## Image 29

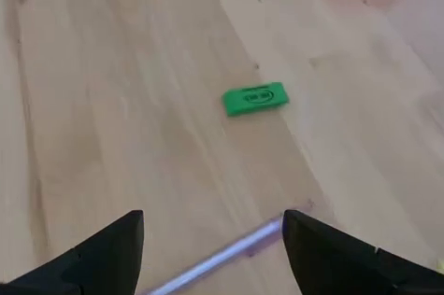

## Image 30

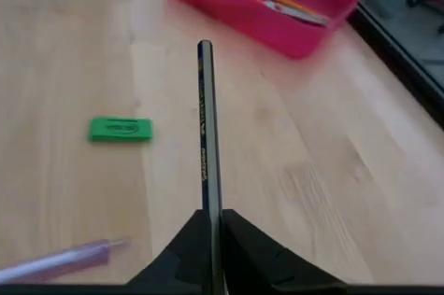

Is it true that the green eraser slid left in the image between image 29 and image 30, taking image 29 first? yes
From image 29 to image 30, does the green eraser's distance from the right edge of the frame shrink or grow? grow
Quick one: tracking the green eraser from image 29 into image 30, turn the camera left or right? left
